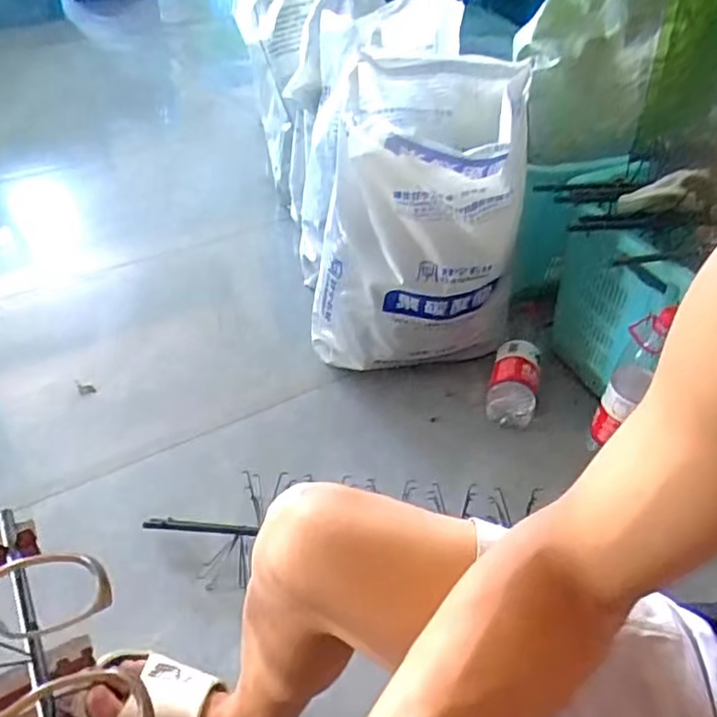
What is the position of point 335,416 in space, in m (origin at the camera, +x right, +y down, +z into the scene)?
(-0.040, 0.103, 1.148)

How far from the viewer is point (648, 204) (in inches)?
39.94

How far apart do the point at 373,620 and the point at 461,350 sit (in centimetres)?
83.0

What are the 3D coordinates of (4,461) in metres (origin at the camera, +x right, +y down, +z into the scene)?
(-0.574, 0.167, 1.057)

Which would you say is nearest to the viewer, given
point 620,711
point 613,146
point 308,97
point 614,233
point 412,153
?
point 620,711

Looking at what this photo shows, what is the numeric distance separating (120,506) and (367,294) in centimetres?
51.2

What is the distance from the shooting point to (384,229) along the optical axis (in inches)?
38.29

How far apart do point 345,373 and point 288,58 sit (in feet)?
4.24

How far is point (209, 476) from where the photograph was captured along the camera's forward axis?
106.2cm

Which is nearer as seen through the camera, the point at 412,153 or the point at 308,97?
the point at 412,153

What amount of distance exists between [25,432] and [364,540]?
0.86 m

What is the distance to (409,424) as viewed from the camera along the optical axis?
1.14 meters

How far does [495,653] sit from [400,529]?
0.361ft

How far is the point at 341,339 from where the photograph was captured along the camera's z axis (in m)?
1.18

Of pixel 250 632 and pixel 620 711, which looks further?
pixel 250 632

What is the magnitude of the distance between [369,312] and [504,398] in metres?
0.27

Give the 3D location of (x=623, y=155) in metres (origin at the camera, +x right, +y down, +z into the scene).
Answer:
(0.514, -0.393, 1.265)

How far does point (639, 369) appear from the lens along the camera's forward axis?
0.98m

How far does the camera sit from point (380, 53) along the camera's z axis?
112.2 centimetres

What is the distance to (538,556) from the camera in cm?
36.8

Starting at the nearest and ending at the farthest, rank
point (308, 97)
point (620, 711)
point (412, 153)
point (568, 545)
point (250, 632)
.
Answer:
point (568, 545) → point (620, 711) → point (250, 632) → point (412, 153) → point (308, 97)

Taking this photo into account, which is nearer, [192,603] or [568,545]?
[568,545]

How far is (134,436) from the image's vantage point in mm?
1122
